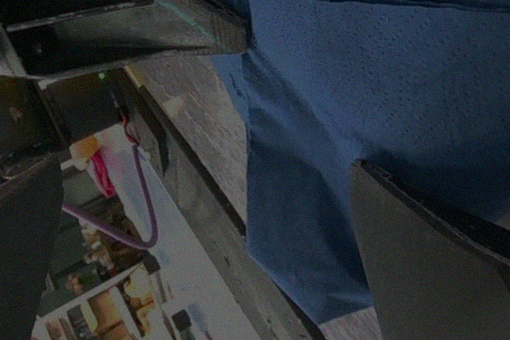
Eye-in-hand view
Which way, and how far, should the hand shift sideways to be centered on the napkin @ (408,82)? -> 4.8 centimeters to the right
